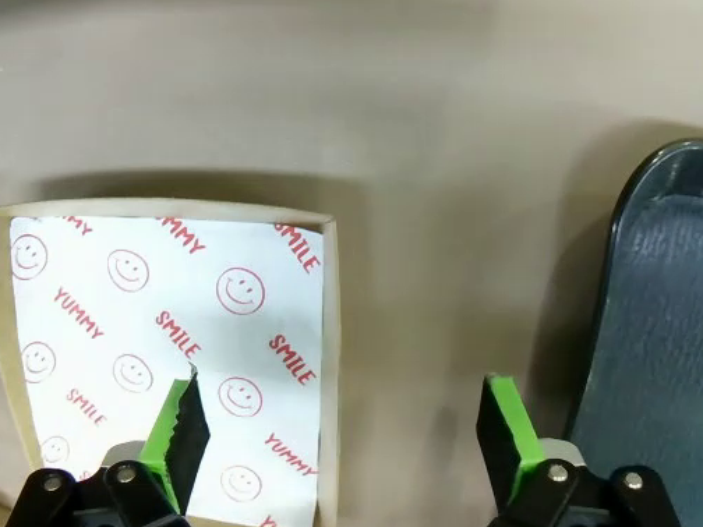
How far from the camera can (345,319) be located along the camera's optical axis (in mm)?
176

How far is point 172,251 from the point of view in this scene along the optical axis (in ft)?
0.568

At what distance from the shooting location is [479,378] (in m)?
0.179

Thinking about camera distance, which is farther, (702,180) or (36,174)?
(36,174)

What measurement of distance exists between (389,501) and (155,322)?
0.396 ft

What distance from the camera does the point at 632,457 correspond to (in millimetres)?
178

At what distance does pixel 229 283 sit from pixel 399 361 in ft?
0.219

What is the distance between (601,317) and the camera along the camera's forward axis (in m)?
0.136

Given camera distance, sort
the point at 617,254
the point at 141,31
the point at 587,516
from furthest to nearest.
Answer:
the point at 141,31, the point at 617,254, the point at 587,516

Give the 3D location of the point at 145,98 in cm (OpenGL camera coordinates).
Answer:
(-7.1, 5.7, -15.9)

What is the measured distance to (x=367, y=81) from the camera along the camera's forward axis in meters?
0.154

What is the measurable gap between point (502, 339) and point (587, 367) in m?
0.038

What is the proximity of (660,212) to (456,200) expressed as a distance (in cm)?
7.3

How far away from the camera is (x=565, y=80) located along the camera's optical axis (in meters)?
0.148

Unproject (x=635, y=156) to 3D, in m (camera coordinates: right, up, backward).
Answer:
(0.098, 0.036, -0.153)

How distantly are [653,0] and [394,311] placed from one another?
0.477 feet

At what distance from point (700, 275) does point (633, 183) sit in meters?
0.063

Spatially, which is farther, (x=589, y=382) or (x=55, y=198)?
(x=55, y=198)

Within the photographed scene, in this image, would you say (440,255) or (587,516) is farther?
(440,255)

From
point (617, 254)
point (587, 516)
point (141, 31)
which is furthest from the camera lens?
point (141, 31)

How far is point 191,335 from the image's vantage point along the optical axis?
18.3cm

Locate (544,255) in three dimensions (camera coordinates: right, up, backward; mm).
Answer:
(66, 2, -165)

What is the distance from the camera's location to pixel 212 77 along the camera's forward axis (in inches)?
6.16
